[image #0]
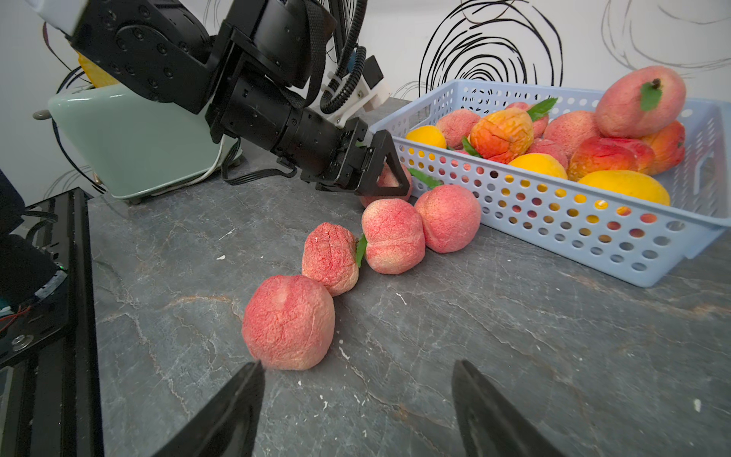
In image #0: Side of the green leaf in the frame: right.
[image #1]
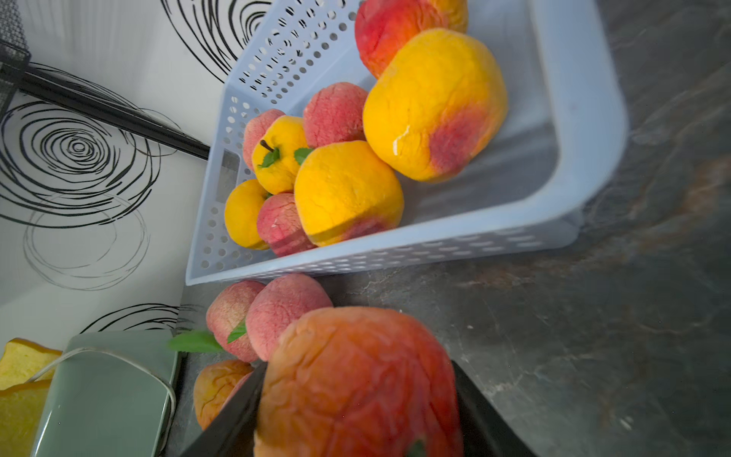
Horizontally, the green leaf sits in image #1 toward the left.
